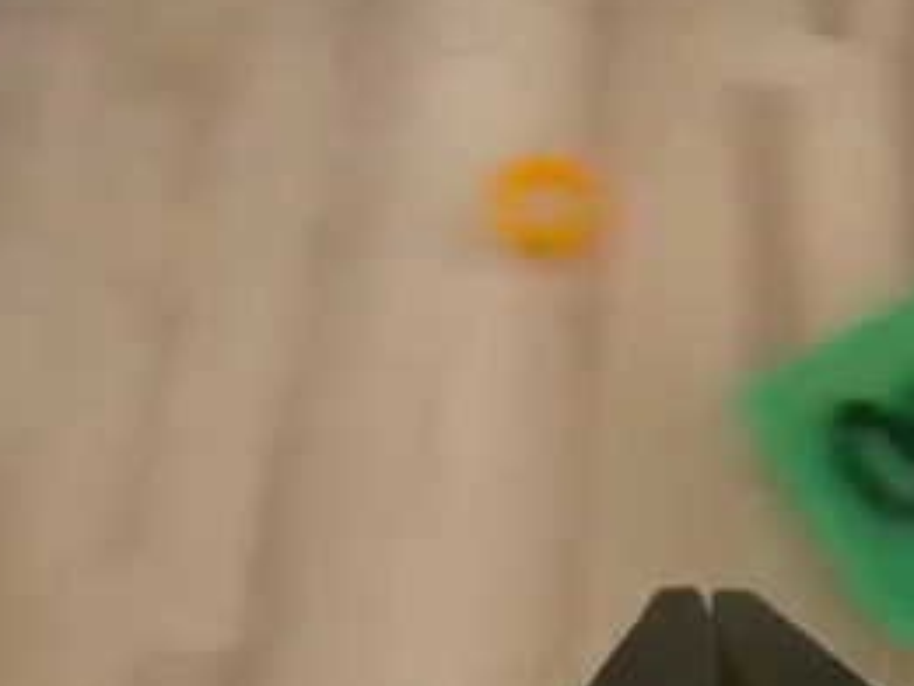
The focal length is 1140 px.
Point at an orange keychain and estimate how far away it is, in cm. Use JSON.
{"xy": [551, 176], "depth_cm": 52.9}
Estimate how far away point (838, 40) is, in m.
0.553
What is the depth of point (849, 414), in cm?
47.5
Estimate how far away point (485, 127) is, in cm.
54.2
